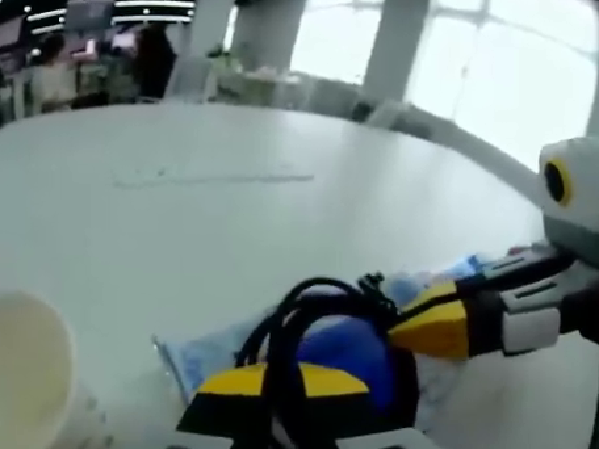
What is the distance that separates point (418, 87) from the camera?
7.848ft

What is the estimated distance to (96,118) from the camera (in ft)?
1.789

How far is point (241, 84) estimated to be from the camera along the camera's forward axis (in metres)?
3.214

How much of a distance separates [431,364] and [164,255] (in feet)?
0.775

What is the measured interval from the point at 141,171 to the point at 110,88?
8.597 ft

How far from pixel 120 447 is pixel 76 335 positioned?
83 millimetres

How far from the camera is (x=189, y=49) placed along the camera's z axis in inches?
166.49

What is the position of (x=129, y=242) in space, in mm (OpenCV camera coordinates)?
(-154, 14, 220)

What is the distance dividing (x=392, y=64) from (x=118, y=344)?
320.2 centimetres

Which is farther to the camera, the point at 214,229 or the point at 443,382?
the point at 214,229

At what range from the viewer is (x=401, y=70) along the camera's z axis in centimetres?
245.6

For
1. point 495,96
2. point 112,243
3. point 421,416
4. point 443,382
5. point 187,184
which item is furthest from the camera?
point 495,96

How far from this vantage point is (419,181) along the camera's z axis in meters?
0.629

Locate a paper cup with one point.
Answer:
(13,380)

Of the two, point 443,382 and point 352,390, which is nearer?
point 352,390

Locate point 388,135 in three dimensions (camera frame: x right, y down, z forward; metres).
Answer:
(0.390, -0.392, 1.142)

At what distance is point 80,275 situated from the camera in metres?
0.171

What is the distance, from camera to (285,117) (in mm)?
877

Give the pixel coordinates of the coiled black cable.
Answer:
(311,320)
